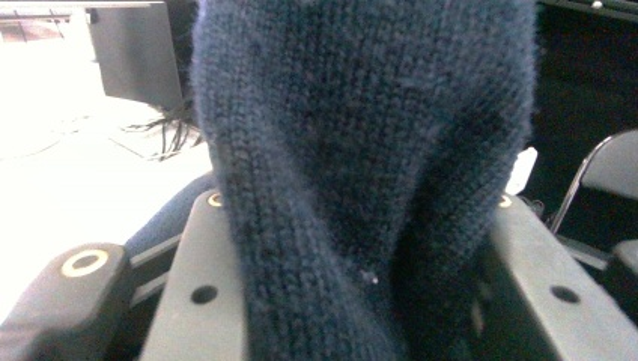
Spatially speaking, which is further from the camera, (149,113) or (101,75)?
(149,113)

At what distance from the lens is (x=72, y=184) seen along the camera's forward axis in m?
1.39

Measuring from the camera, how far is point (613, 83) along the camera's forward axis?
916mm

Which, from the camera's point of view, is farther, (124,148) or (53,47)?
(53,47)

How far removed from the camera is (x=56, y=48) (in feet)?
6.58

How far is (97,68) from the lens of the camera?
178.1cm

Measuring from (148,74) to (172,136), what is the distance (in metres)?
0.35

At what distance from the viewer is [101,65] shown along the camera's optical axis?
67.79 inches

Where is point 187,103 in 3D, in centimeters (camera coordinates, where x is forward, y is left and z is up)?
(174.9, 70.0, 41.4)

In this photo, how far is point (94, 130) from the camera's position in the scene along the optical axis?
1761 millimetres

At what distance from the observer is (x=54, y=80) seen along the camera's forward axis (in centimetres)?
182.0

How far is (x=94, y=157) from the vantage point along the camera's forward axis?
157.2 centimetres

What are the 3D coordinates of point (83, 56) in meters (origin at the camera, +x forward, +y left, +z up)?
(1.791, 1.298, 0.685)

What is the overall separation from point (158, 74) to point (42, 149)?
648 mm

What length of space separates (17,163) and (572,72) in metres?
2.13

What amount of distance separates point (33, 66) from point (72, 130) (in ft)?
1.75

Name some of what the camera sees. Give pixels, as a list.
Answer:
- garment (361, 167)
